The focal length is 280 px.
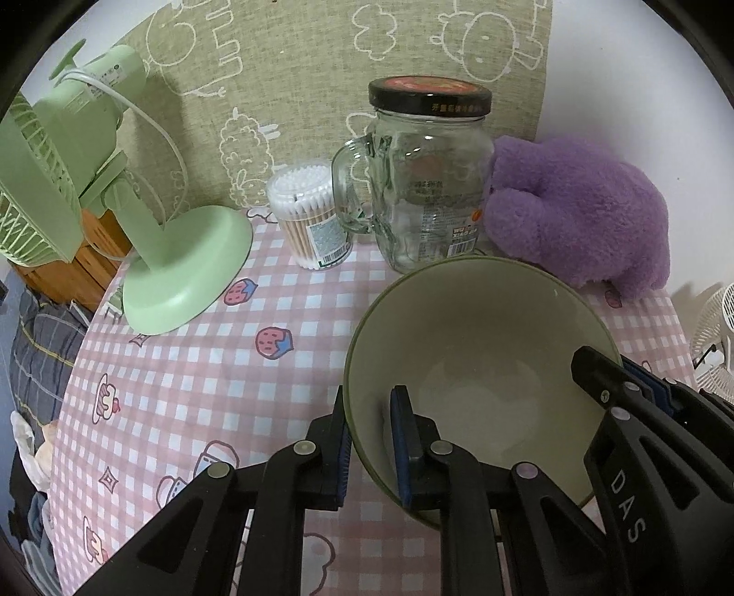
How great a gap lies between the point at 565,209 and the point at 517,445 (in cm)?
17.6

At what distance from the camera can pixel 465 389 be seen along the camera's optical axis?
148 mm

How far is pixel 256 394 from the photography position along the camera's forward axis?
0.175 m

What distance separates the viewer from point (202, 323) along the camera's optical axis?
0.209 m

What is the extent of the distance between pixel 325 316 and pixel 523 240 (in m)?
0.163

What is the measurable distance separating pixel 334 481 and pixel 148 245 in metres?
0.273

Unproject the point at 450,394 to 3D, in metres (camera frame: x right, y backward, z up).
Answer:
(0.044, -0.147, -0.040)

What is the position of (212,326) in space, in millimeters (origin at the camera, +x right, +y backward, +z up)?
(-130, -207, -5)

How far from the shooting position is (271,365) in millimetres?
186

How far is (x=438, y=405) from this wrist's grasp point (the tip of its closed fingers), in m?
0.040

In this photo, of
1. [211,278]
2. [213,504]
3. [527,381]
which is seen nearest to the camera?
[213,504]

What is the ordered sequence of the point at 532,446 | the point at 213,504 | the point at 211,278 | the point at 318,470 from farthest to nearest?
1. the point at 211,278
2. the point at 532,446
3. the point at 318,470
4. the point at 213,504

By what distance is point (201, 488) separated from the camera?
0.180 ft

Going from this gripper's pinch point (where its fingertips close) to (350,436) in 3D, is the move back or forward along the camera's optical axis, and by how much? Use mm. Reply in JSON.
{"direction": "back", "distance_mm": 40}

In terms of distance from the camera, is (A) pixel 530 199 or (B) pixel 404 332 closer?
(B) pixel 404 332

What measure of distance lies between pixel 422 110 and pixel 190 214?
288 millimetres

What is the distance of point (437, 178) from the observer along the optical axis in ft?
0.480

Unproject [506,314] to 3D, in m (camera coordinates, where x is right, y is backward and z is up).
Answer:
(0.075, -0.142, 0.003)

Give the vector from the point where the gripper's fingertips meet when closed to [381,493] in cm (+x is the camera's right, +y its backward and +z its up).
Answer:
(0.7, -0.8, -6.3)

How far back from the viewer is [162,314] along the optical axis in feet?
0.670

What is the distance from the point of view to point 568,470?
0.090m

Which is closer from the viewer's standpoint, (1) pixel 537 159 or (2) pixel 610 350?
(2) pixel 610 350

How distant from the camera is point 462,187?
151 millimetres

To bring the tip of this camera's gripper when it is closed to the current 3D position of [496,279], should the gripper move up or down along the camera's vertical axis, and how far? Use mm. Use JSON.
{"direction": "up", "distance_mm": 56}

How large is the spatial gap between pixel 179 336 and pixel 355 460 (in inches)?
7.06

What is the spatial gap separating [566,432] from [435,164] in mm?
159

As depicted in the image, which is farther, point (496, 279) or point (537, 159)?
point (537, 159)
